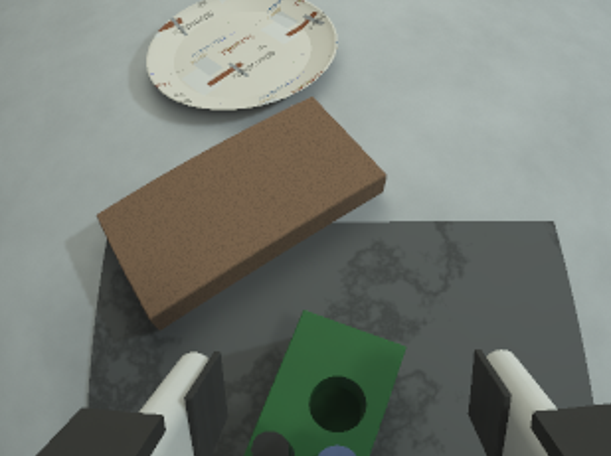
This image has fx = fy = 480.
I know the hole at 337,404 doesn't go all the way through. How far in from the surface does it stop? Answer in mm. 29
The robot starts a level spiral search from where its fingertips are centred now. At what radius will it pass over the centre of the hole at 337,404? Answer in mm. 5
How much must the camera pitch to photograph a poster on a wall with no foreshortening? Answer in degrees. 61
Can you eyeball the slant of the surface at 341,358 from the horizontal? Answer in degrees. 0
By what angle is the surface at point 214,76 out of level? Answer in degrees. 0
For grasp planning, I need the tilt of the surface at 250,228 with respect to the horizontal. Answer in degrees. 0
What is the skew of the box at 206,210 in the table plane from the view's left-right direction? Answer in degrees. 34
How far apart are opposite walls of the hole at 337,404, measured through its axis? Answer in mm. 27
